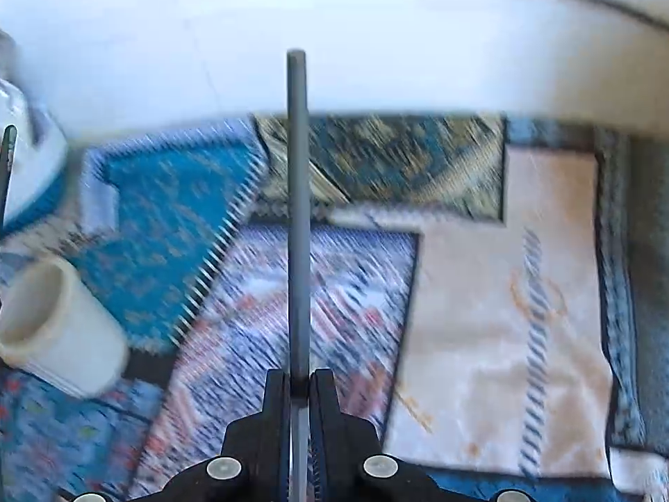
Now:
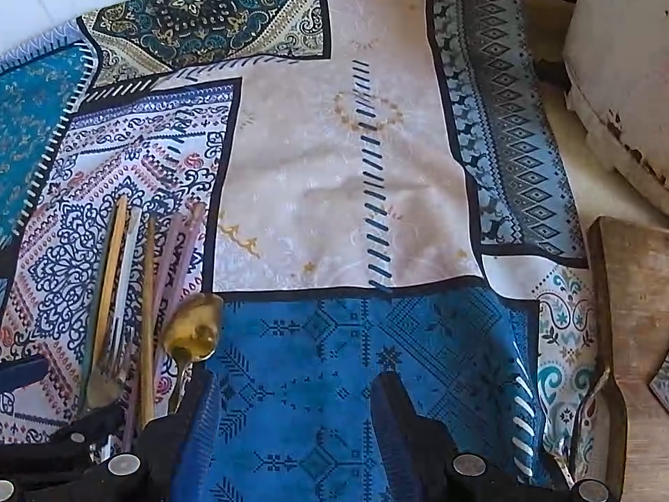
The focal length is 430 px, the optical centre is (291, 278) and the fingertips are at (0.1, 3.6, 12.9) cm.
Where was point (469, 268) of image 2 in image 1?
[602, 467]
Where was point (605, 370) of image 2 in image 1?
out of view
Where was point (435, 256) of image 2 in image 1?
[577, 453]
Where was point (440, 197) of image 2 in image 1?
[588, 393]
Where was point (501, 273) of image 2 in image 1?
[622, 469]
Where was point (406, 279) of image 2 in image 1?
[550, 471]
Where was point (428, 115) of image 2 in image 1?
[586, 303]
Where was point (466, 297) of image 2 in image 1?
[596, 494]
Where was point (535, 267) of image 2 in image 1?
[649, 465]
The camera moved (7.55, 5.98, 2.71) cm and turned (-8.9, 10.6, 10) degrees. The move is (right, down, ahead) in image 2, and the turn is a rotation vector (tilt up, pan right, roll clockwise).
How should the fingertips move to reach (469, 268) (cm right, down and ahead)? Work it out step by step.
Same point in image 1: (602, 467)
Lens distortion: too large to triangulate
Depth by eye ≈ 22.8 cm
Right of the camera ≈ 10.1 cm
Down from the camera ≈ -0.6 cm
Offset = (right, down, depth) − fingertips = (10.1, -0.6, 22.8) − (0.1, 3.6, 12.9) = (10.0, -4.2, 9.9) cm
If I closed now, would that point be between the fingertips? no
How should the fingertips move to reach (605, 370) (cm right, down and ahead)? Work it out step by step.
Same point in image 1: out of view, so can't triangulate
Depth by eye ≈ 18.7 cm
Right of the camera ≈ 17.4 cm
Down from the camera ≈ 5.1 cm
Offset = (right, down, depth) − fingertips = (17.4, 5.1, 18.7) − (0.1, 3.6, 12.9) = (17.3, 1.5, 5.8) cm
If I closed now, would that point be between the fingertips? no
